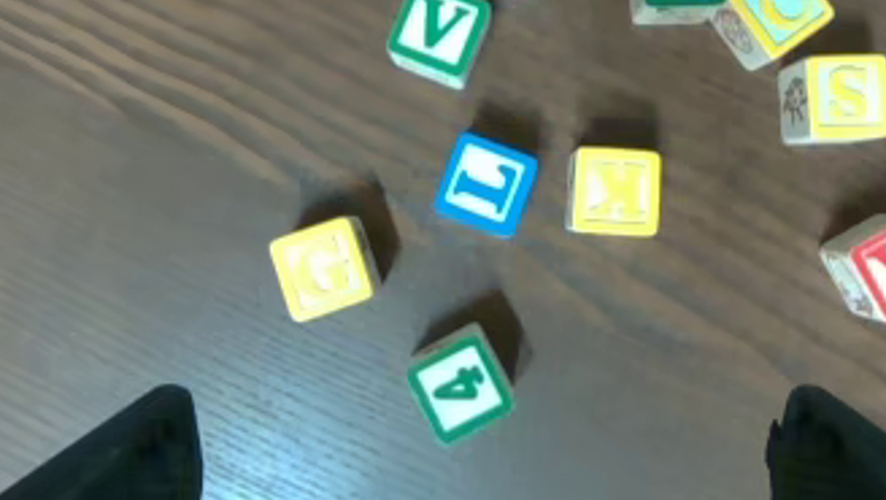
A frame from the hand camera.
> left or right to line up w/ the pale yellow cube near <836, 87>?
right
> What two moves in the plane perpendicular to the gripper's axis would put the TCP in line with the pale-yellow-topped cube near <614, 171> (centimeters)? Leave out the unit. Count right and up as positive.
[+4.9, -7.9]
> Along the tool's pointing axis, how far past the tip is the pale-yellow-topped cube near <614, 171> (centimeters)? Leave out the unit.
20.3
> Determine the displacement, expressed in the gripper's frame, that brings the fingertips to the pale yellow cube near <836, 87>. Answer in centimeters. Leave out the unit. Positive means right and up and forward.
[+12.9, -5.4, +22.0]
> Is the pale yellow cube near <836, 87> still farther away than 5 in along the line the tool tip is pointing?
yes
